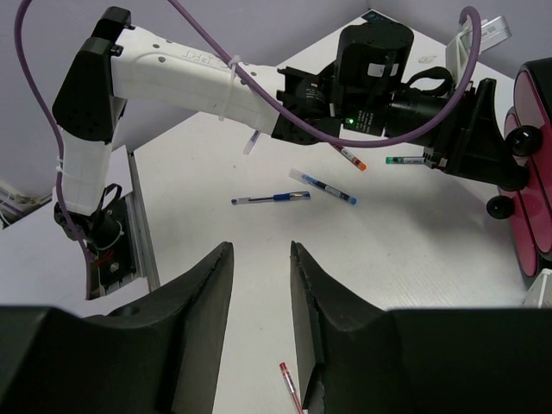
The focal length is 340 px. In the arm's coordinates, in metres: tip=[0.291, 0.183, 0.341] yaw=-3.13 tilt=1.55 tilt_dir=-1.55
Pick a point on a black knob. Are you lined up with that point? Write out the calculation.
Black knob: pixel (523, 141)
Where the gripper would land if lowered vertically: (357, 388)
Gap right in the image ≈ 0.205 m
Gap up in the image ≈ 0.172 m
Image right, in the arm's axes = (cos(yaw), sin(yaw)) = (cos(-3.13), sin(-3.13)) = (-1.000, -0.012)
Image up, in the arm's axes = (-sin(yaw), cos(yaw)) = (0.012, -1.000)
Move = gap right × image right + gap up × image up = 0.205 × (-1.000, -0.012) + 0.172 × (0.012, -1.000) = (-0.203, -0.174) m
New position = tip + move = (0.291, 0.183) + (-0.203, -0.174) = (0.088, 0.009) m
Distance to move = √((-0.203)² + (-0.174)²) = 0.267 m
Lined up (within 0.02 m)? 0.267 ≥ 0.02, so no
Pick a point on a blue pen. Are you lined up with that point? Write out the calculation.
Blue pen: pixel (299, 194)
Where the gripper would land if lowered vertically: (357, 388)
Gap right in the image ≈ -0.053 m
Gap up in the image ≈ 0.303 m
Image right, in the arm's axes = (cos(yaw), sin(yaw)) = (cos(-3.13), sin(-3.13)) = (-1.000, -0.012)
Image up, in the arm's axes = (-sin(yaw), cos(yaw)) = (0.012, -1.000)
Move = gap right × image right + gap up × image up = -0.053 × (-1.000, -0.012) + 0.303 × (0.012, -1.000) = (0.057, -0.302) m
New position = tip + move = (0.291, 0.183) + (0.057, -0.302) = (0.348, -0.119) m
Distance to move = √(0.057² + (-0.302)²) = 0.307 m
Lined up (within 0.02 m)? 0.307 ≥ 0.02, so no
